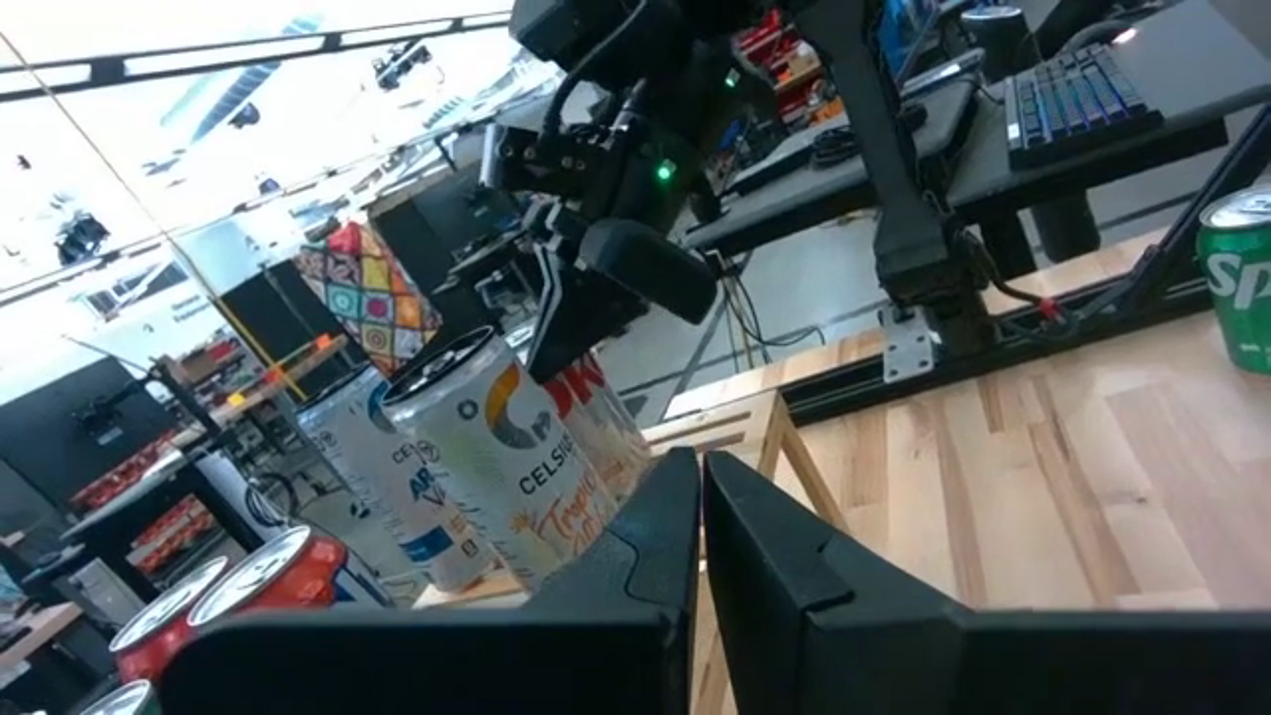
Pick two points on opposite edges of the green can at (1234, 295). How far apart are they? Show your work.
Actual size ≈ 12.2 cm
Endpoints: (1234, 195), (1234, 362)
Size in pixels = 362 − 195 = 167 px
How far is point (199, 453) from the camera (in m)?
2.994
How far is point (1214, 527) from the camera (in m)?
0.382
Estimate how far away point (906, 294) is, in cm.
61.5
